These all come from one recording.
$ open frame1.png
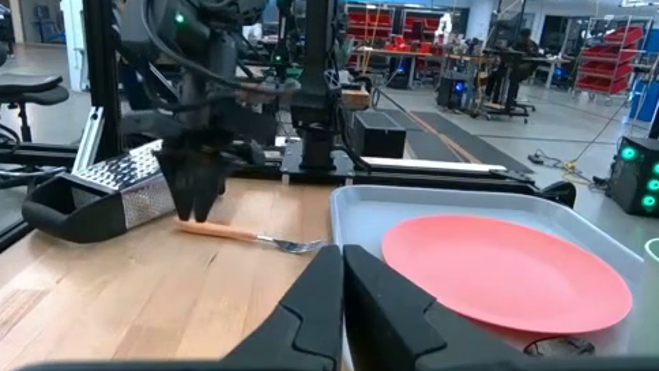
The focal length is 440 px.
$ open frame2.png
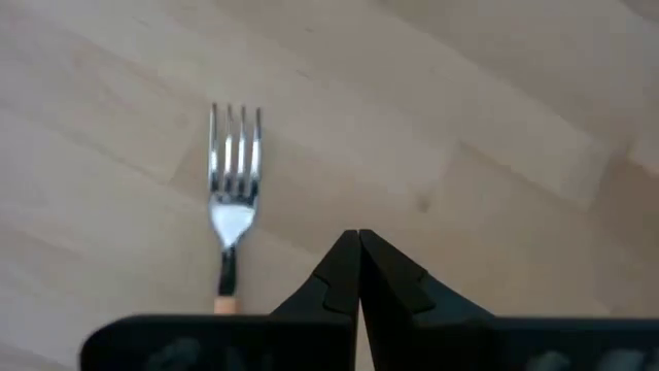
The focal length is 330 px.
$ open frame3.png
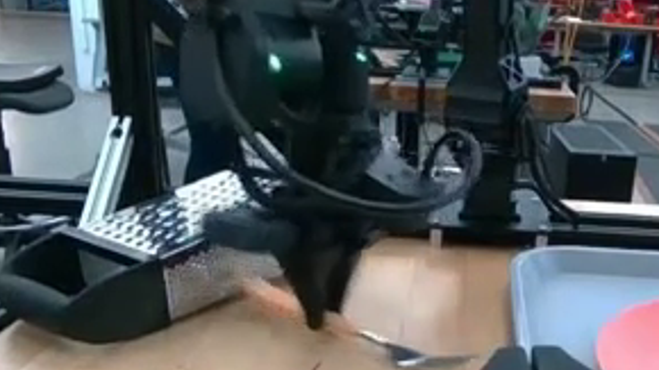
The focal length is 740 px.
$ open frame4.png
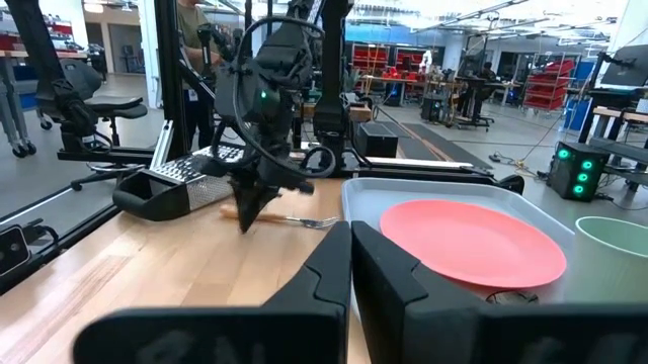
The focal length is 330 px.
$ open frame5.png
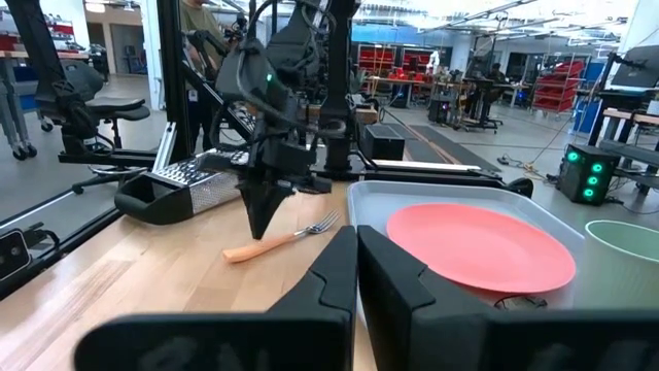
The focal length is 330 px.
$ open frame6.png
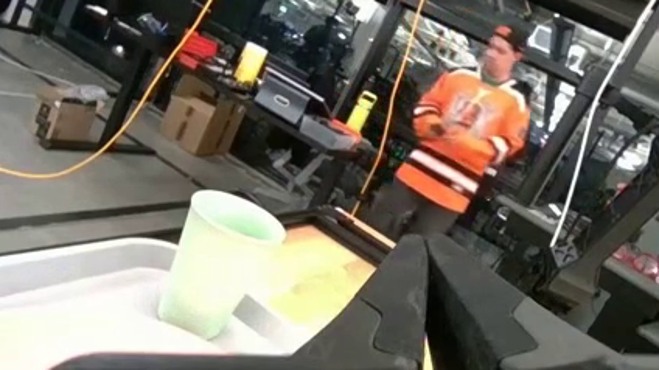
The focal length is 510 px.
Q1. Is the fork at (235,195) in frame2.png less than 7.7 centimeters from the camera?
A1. nope

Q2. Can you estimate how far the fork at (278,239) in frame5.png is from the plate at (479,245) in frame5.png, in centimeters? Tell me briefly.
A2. roughly 30.6 centimeters

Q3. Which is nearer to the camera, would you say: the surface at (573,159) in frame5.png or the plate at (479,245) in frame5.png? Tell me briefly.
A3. The plate at (479,245) in frame5.png is nearer the lens.

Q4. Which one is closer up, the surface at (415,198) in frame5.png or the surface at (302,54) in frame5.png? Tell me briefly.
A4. I'd say the surface at (302,54) in frame5.png.

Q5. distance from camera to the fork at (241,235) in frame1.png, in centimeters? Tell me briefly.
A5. Approximately 54.8 centimeters.

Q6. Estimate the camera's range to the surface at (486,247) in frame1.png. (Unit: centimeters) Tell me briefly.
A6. About 57.8 centimeters from the camera.

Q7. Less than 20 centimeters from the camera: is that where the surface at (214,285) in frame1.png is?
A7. nope

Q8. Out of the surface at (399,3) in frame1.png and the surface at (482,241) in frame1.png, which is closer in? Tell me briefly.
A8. The surface at (482,241) in frame1.png is nearer.

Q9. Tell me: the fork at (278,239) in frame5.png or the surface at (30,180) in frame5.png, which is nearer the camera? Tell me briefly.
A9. That would be the fork at (278,239) in frame5.png.

